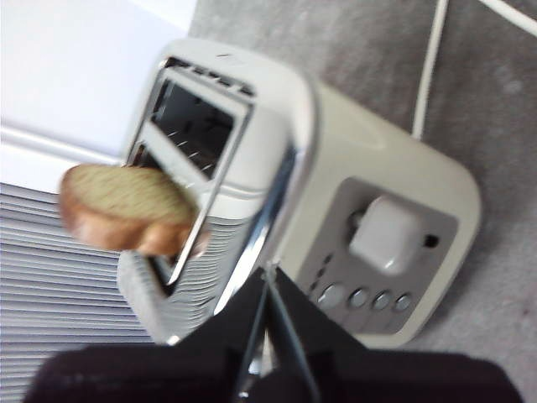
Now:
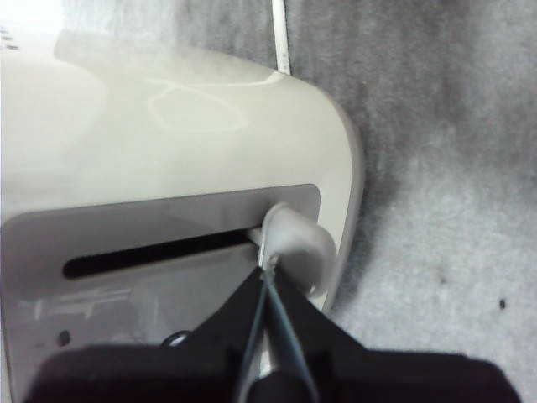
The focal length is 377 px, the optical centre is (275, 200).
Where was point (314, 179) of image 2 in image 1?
[455, 215]
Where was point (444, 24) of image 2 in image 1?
out of view
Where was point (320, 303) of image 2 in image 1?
[422, 313]
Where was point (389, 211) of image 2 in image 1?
[490, 257]
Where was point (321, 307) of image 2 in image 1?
[422, 318]
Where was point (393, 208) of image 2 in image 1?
[493, 256]
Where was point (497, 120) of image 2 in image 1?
out of view
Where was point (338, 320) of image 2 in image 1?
[423, 338]
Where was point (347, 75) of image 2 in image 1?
[473, 162]
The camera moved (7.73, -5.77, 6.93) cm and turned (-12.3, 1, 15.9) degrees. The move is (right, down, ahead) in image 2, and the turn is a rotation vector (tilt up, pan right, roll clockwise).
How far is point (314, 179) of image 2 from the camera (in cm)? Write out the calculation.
In image 1: (455, 215)
Lens distortion: small
With the camera's turn undone = (455, 215) rotated by (12.3, -1, -15.9) degrees = (438, 84)
Disparity in x = 438 - 314 = 124 px
Pixels from centre = 438 - 275 = 163 px
Depth = (focal length * move right - pixels from centre * move ahead) / disparity = (377 * 7.73 - 163 * 6.93) / 124 = (2914.21 - 1129.59) / 124 = 1784.62 / 124 = 14.4 cm
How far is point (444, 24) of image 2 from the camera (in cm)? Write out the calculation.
In image 1: out of view, so can't triangulate
Depth ~ 14.2 cm
